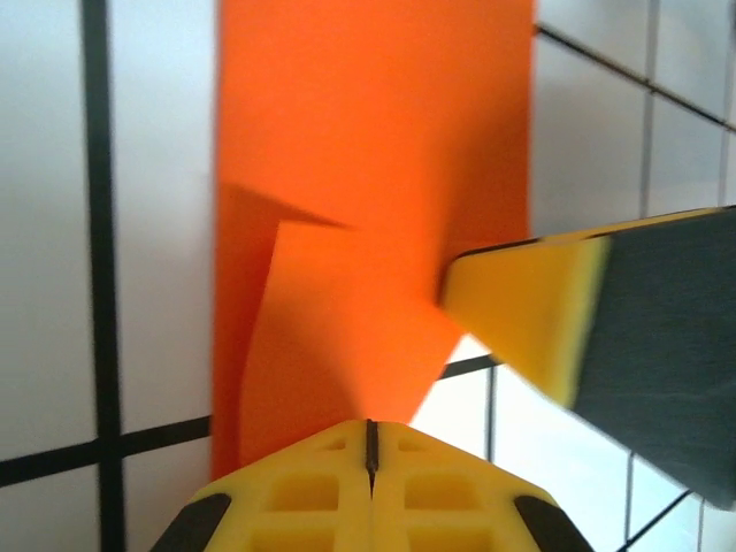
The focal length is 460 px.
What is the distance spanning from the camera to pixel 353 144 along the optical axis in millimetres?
100

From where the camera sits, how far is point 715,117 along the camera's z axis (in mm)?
236

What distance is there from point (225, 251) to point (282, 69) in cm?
3.7

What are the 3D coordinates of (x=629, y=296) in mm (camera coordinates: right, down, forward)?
(49, 3, 83)

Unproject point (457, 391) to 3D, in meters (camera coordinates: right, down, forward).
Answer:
(0.025, 0.031, 0.126)

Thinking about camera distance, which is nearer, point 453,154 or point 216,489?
point 216,489

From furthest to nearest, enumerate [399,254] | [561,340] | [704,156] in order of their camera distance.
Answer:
[704,156] > [399,254] > [561,340]

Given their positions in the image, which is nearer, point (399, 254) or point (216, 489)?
point (216, 489)

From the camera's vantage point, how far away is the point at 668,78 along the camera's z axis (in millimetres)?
197

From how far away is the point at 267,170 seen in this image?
88 millimetres

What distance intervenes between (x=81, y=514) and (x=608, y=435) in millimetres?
94

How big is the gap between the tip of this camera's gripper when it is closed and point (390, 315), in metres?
0.030

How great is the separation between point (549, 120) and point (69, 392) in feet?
0.477

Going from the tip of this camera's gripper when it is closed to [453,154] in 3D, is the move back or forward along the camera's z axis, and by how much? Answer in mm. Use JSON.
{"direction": "forward", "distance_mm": 25}

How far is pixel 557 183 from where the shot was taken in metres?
0.150

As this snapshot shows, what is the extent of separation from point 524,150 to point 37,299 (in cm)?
12.7

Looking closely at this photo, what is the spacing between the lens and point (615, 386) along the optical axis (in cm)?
8.6

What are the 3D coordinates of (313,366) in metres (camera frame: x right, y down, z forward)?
(-0.011, 0.019, 0.097)

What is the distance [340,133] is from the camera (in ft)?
0.321

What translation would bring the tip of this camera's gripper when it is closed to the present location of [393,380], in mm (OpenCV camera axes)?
(5, -9, 17)

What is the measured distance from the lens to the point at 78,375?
0.234 ft

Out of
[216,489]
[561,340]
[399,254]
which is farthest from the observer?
[399,254]

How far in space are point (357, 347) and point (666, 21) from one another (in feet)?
0.660

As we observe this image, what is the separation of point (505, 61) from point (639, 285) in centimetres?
8.0

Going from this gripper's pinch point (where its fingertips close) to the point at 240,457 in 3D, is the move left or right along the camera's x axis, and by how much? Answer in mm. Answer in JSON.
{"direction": "left", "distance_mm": 26}

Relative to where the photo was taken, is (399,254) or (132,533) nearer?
(132,533)

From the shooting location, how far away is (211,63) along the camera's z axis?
80mm
